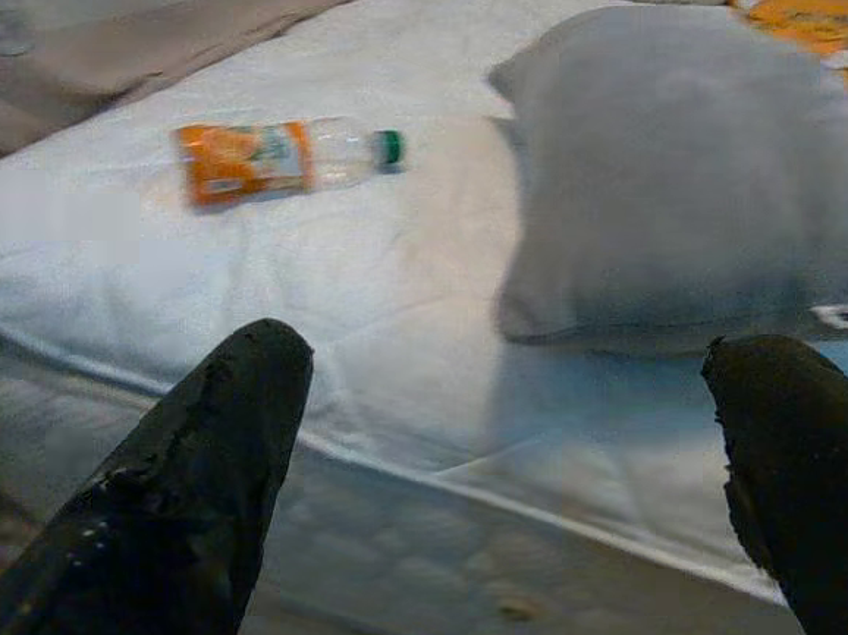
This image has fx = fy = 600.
Input: depth check: the bottle vs the pillow, which is farther
Output: bottle
Input: how long the bottle is, in cm?
Output: 17.9
Input: How wide is the bottle from the gripper's point of view, in cm?
Output: 5.7
